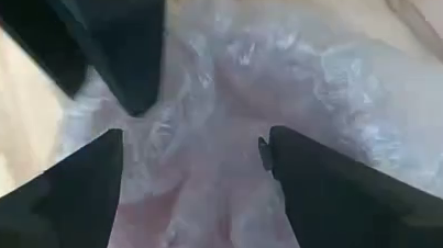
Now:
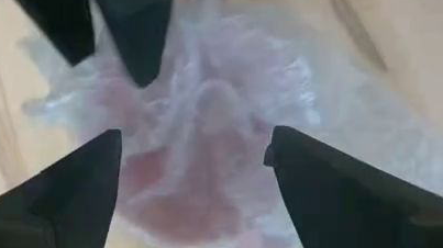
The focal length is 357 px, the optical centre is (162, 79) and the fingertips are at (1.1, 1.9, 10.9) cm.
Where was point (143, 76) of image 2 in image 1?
[135, 103]
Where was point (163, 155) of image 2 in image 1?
[174, 199]
